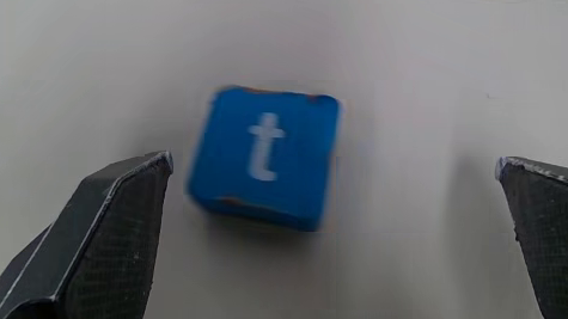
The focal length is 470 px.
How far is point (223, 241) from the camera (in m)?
0.105
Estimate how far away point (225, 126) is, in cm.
10.6
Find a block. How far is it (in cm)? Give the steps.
Position in the image: (263, 158)
Edges: (201, 140), (329, 165)
Apparent size = sqrt((329 - 201)^2 + (165 - 140)^2) = 130 px
True size: about 2.8 cm
Depth = focal length * true size / apparent size = 470 * 2.8 / 130 = 10.1 cm
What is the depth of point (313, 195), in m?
0.098
